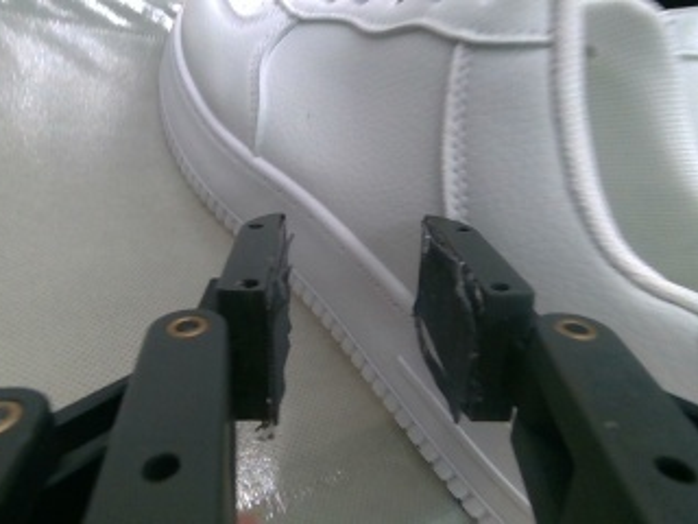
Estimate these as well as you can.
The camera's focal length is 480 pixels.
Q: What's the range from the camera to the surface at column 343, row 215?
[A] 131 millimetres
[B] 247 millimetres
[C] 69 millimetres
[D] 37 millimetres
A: [A]
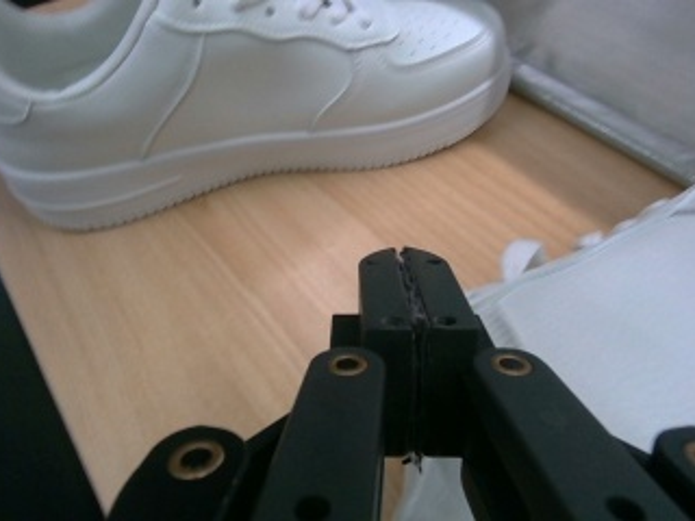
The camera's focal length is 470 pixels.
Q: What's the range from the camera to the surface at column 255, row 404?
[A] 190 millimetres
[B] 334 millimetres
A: [A]
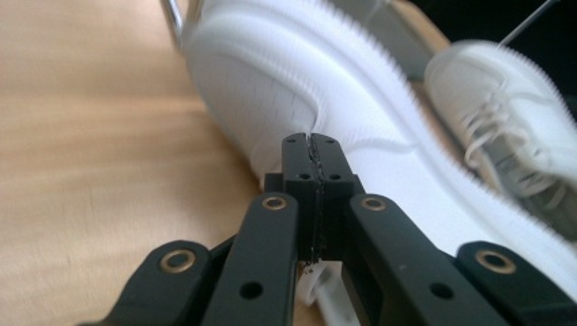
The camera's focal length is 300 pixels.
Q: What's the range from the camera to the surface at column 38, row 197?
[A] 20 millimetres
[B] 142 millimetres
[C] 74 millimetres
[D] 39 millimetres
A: [B]
